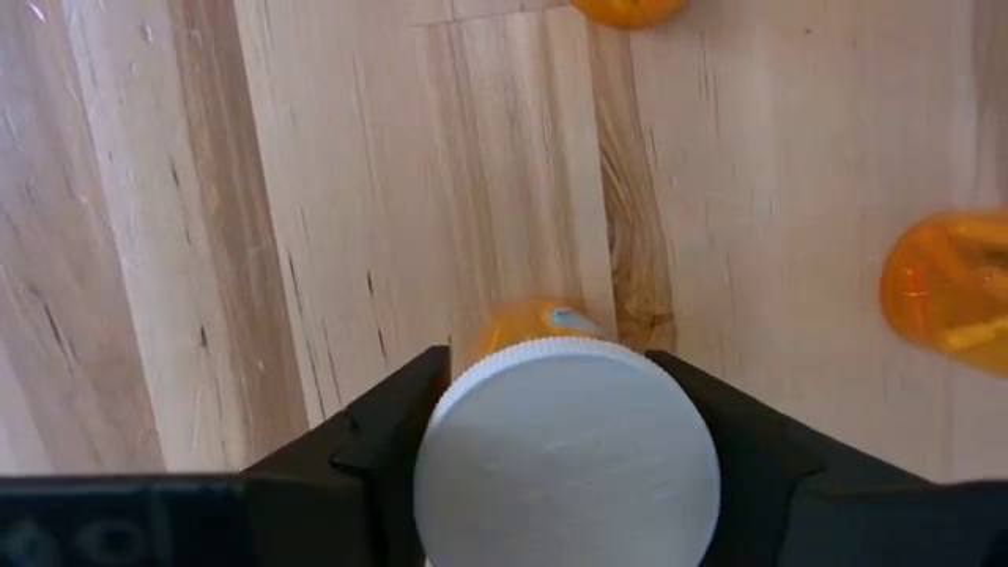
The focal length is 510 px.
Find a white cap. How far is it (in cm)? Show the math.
Position in the image: (569, 478)
Endpoints: (419, 452), (714, 452)
Apparent size = 714 - 419 = 295 px
Real size ≈ 4.2 cm
Depth = focal length * real size / apparent size = 510 * 4.2 / 295 = 7.3 cm
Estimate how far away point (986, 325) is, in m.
0.122
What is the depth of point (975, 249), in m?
0.123
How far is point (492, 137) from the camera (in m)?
0.130
